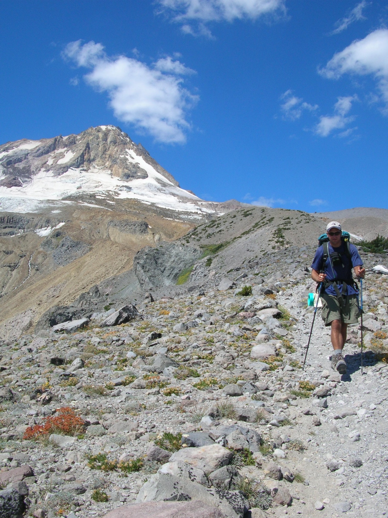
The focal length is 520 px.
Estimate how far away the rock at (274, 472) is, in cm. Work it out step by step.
Endpoints: (265, 466), (282, 477)
True size: about 13.5 cm
Apparent size = sqrt((282 - 265)^2 + (477 - 466)^2) = 20 px
Distance = focal length * true size / apparent size = 520 * 13.5 / 20 = 351.0 cm
